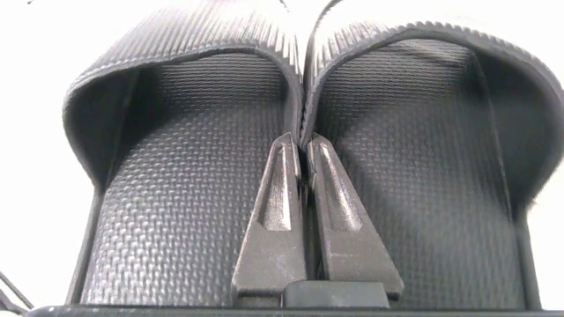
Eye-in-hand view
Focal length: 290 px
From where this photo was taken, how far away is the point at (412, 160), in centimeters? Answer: 13.1
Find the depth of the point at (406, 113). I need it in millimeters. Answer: 139
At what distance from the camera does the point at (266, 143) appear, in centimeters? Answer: 13.4
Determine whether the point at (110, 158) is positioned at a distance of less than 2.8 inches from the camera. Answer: nope
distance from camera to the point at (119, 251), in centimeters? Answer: 11.3
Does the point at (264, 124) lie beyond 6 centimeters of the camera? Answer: yep
